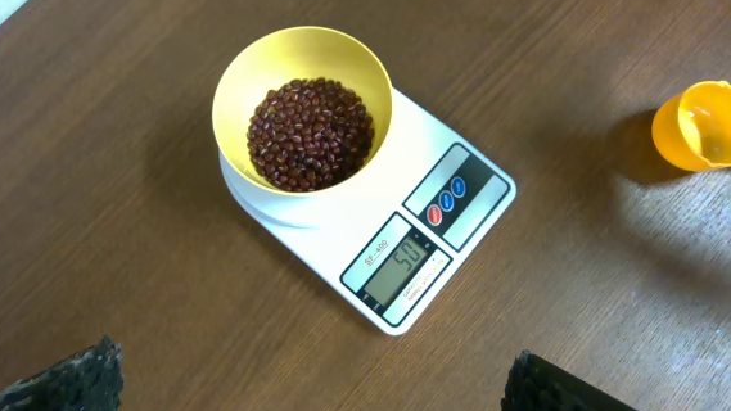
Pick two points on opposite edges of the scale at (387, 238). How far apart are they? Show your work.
Physical size ≈ 15.1 cm
Edge pixels: (300, 259), (424, 111)
Size in pixels = sqrt((424 - 300)^2 + (259 - 111)^2) = 193 px
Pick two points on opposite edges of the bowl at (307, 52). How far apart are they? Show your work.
Physical size ≈ 11.9 cm
Edge pixels: (212, 112), (391, 112)
Size in pixels = 391 - 212 = 179 px
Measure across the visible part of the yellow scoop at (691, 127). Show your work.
Physical size ≈ 6.1 cm
Edge pixels: (691, 86), (691, 170)
Size in pixels = 170 - 86 = 84 px
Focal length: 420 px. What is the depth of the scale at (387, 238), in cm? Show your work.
Depth = focal length * physical size / size in pixels = 420 * 15.1 / 193 = 32.9 cm
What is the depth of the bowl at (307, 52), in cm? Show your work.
Depth = focal length * physical size / size in pixels = 420 * 11.9 / 179 = 27.9 cm
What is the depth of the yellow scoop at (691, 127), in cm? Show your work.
Depth = focal length * physical size / size in pixels = 420 * 6.1 / 84 = 30.5 cm
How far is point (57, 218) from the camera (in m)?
0.360
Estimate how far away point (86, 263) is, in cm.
34.8
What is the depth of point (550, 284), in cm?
31.5
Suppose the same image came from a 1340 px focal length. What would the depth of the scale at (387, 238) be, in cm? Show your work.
Depth = focal length * physical size / size in pixels = 1340 * 15.1 / 193 = 104.8 cm
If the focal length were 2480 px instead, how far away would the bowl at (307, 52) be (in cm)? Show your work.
Depth = focal length * physical size / size in pixels = 2480 * 11.9 / 179 = 164.9 cm
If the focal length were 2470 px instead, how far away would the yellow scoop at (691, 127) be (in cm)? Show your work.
Depth = focal length * physical size / size in pixels = 2470 * 6.1 / 84 = 179.4 cm
